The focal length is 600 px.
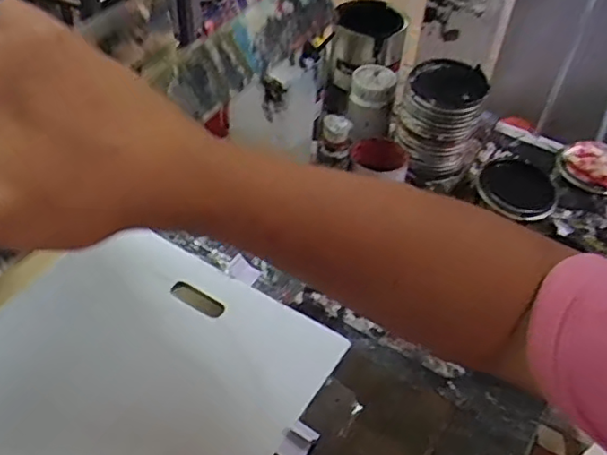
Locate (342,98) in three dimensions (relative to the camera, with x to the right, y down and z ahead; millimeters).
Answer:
(61, -199, 926)

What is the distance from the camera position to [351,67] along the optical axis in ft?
2.883

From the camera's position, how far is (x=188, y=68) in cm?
32.5

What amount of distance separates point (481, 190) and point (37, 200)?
2.142ft

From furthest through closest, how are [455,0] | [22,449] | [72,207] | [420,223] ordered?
[455,0]
[22,449]
[420,223]
[72,207]

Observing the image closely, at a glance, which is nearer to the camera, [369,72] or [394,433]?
[394,433]

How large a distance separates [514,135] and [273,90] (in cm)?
47.4

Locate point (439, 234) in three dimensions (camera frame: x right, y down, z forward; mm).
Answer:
(77, 4, 343)

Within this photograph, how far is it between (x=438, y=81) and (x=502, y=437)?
441 millimetres

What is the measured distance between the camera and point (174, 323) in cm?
67.4

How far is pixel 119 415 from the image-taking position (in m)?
0.584

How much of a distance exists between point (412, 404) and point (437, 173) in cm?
35.2

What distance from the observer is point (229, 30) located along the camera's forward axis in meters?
0.347

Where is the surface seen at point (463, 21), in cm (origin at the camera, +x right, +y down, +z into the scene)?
(21.8, -28.1, 82.3)

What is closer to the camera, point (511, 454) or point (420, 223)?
point (420, 223)

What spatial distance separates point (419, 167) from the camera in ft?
2.799

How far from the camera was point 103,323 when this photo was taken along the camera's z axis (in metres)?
0.642

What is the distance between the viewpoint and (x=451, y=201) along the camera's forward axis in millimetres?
350

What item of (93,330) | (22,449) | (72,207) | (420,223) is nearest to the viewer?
(72,207)

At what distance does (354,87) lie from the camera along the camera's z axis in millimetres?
848

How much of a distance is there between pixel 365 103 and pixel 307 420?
1.499 ft

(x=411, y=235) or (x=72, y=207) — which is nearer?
(x=72, y=207)

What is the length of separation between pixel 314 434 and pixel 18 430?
294 mm
